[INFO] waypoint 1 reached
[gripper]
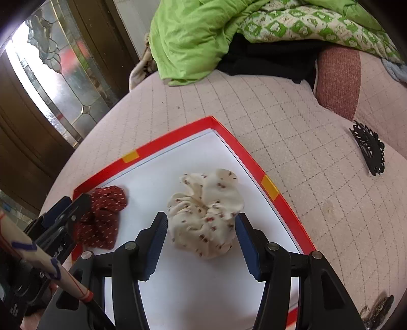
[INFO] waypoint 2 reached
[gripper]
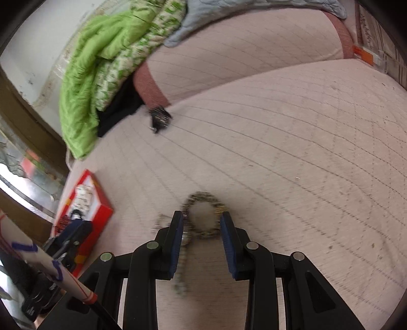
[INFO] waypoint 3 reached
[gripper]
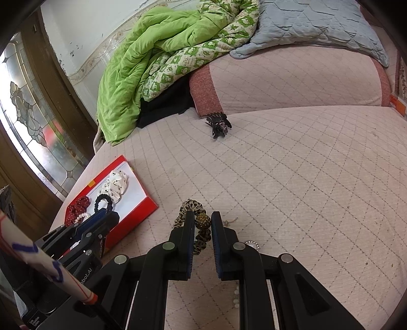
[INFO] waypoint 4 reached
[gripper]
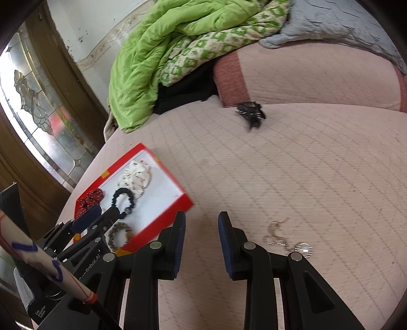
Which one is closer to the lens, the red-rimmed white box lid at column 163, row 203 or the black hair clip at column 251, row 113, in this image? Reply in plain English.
The red-rimmed white box lid is the nearer one.
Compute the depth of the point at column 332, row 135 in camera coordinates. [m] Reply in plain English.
0.219 metres from the camera.
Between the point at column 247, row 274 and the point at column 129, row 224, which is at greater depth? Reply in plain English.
The point at column 129, row 224, by depth.
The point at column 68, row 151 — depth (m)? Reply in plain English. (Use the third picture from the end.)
Approximately 0.617 metres.
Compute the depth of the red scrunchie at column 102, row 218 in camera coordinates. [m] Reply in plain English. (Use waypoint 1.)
I'd say 0.162 metres.
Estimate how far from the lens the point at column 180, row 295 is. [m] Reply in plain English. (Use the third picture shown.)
0.152 metres.
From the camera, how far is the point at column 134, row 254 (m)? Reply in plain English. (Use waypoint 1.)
The depth is 0.069 metres.
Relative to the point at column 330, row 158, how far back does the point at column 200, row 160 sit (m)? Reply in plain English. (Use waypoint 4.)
Estimated 0.112 metres.
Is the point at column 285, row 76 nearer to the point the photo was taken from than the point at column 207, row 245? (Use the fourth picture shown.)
no
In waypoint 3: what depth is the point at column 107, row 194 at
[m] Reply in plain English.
0.293 metres, roughly.
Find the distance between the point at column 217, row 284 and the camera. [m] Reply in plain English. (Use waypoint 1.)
It's roughly 0.124 metres from the lens.
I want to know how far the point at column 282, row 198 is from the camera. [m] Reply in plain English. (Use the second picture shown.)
0.156 metres from the camera.
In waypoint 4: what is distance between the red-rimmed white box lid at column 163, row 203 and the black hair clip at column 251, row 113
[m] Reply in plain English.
Just about 0.252 metres.
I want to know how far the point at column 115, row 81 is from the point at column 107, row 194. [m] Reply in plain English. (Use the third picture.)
Close to 0.515 metres.
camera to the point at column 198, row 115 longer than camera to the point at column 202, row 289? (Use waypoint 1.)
yes
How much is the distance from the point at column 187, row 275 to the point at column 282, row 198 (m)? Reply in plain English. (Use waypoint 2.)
~0.138 metres
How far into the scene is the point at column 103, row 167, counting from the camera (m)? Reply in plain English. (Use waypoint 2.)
It's 0.406 metres away.
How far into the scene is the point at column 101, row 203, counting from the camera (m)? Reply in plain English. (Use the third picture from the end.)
I'd estimate 0.247 metres.
